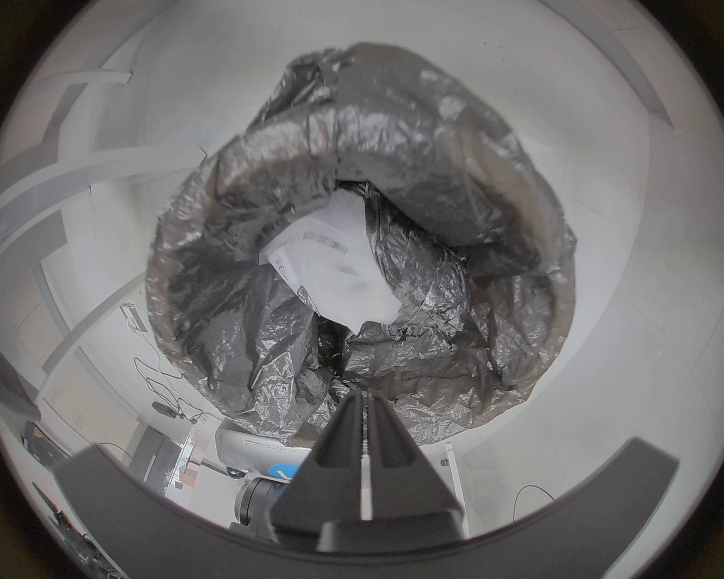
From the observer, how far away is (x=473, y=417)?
0.132m

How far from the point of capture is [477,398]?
0.136 m

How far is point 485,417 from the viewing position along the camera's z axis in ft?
0.411

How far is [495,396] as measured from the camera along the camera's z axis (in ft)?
0.396
